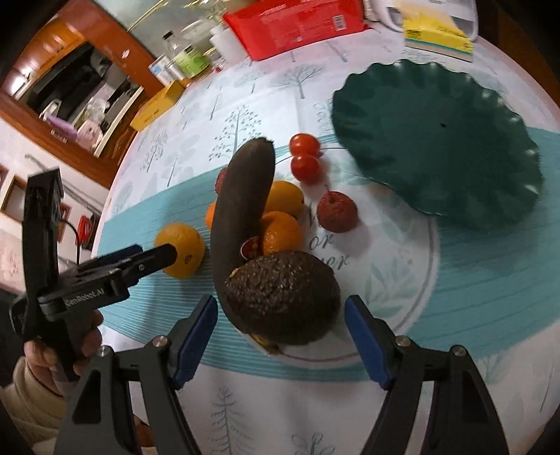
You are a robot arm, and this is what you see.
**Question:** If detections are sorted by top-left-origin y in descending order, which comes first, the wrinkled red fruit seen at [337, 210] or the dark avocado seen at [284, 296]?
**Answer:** the dark avocado

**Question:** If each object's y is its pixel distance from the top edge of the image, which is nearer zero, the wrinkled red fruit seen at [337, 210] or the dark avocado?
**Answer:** the wrinkled red fruit

